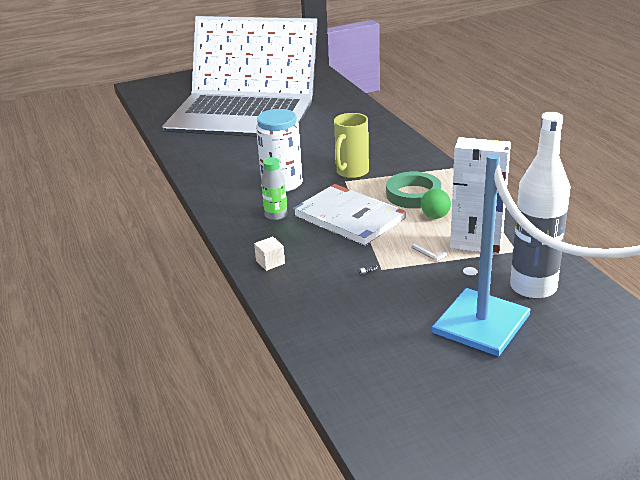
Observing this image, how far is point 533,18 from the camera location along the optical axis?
505.4cm

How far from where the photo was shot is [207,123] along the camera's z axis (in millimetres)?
1939

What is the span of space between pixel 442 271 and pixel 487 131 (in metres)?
2.446

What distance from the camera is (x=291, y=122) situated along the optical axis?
158.9 centimetres

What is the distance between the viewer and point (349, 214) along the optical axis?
1537 millimetres

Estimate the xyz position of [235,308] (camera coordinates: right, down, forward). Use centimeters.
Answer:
(-27.7, 22.4, 266.9)

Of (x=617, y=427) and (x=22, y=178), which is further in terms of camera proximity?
(x=22, y=178)

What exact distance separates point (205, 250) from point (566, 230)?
131.8 centimetres

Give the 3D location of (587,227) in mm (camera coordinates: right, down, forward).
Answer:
(978, -46, 2983)

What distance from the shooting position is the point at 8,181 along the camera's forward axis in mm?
3522

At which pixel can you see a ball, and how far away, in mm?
(435, 203), 1504 mm

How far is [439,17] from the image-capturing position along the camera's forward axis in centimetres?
504.4

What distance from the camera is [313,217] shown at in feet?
5.057

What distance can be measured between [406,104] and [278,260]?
8.963ft

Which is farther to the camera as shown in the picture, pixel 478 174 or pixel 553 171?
pixel 478 174

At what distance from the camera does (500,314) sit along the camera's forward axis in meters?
1.262

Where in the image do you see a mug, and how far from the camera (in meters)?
(351, 145), 1.659 meters

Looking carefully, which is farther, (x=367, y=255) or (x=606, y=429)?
(x=367, y=255)

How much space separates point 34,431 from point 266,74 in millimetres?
1158
